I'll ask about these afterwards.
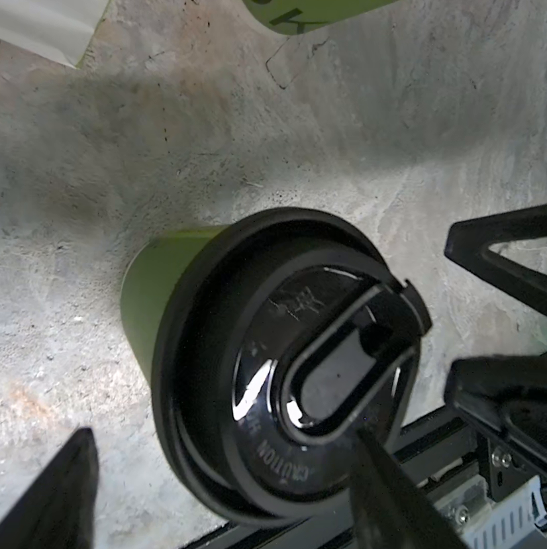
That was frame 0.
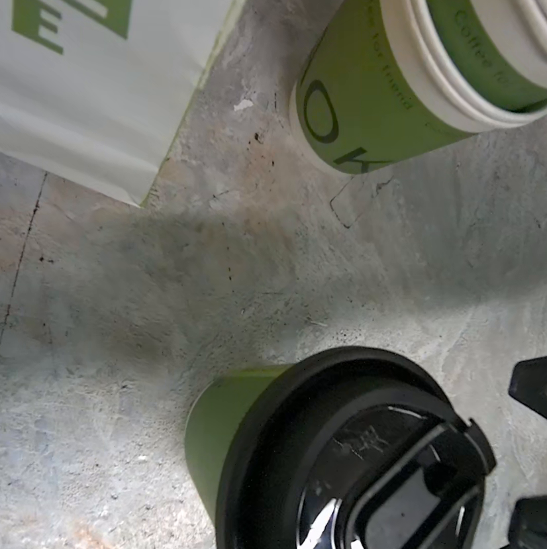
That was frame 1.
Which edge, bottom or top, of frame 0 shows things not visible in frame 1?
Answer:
Bottom.
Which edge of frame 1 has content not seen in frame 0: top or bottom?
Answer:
Top.
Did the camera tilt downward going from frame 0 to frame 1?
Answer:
No.
